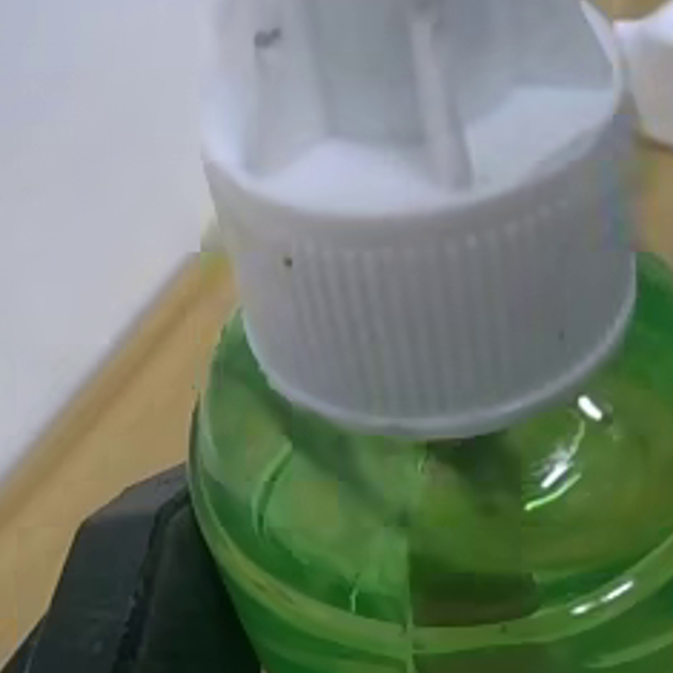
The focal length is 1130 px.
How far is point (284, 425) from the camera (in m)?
0.076
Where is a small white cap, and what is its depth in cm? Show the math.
Pixel: (419, 130)
Edges: (219, 70), (620, 70)
Size in the image = 620 - 219 = 401 px
True size ~ 2.3 cm
Distance = focal length * true size / size in the image = 1130 * 2.3 / 401 = 6.5 cm
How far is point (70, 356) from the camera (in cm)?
34.4
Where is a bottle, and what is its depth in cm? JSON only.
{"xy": [462, 548], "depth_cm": 7.5}
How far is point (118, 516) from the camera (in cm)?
8.4
